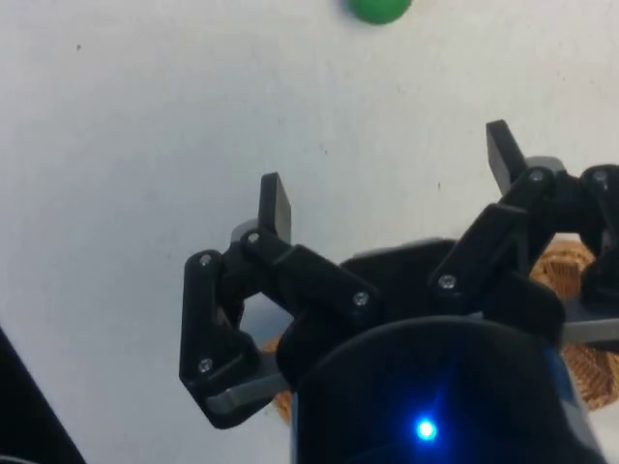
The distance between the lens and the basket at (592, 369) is 53.9 cm.
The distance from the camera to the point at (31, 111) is 44.0 cm.
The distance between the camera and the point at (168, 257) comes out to 51.7 cm.
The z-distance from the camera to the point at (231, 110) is 43.9 cm.
